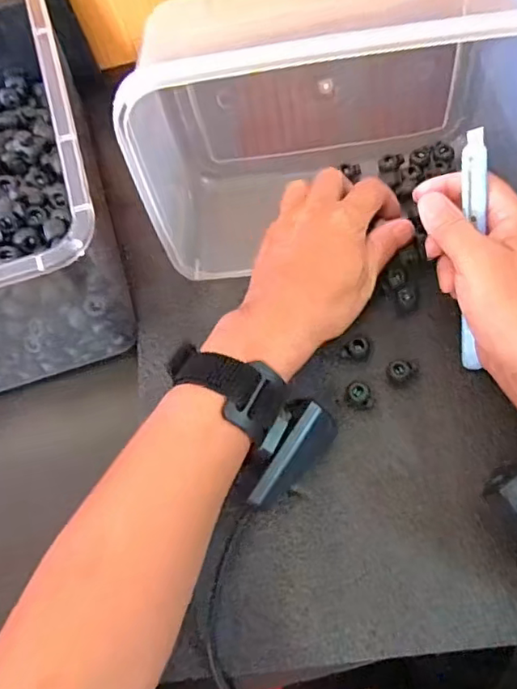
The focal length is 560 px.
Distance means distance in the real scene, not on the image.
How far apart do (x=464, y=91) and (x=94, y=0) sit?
29.5 centimetres

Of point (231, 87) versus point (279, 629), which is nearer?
point (279, 629)

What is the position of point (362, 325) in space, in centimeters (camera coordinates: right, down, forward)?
(7.1, -1.3, 37.3)

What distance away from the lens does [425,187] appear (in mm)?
352

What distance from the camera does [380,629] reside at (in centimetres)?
30.4

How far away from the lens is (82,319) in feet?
1.16

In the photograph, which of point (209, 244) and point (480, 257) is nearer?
point (480, 257)

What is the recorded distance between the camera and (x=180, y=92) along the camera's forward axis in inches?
15.31

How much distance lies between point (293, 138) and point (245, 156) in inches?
1.48

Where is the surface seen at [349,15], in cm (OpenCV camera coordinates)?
(5.4, -19.0, 33.4)

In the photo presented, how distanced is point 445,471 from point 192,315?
197 millimetres

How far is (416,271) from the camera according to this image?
0.37 m

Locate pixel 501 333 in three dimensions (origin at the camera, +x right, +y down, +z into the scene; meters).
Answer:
(0.133, -0.006, 0.297)

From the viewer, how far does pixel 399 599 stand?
1.010 feet

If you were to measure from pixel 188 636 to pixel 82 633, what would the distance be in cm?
11.3

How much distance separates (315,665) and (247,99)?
35.8 centimetres

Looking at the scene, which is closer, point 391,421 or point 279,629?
point 279,629

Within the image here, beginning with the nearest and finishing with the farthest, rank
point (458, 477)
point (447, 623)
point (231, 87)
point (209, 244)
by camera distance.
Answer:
point (447, 623) < point (458, 477) < point (231, 87) < point (209, 244)

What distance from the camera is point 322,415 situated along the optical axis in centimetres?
32.7

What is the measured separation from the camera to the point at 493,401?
1.122ft

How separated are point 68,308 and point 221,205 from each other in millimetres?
151

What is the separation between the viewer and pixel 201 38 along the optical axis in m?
0.33

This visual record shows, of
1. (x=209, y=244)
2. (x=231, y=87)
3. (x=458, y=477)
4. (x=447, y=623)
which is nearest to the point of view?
(x=447, y=623)
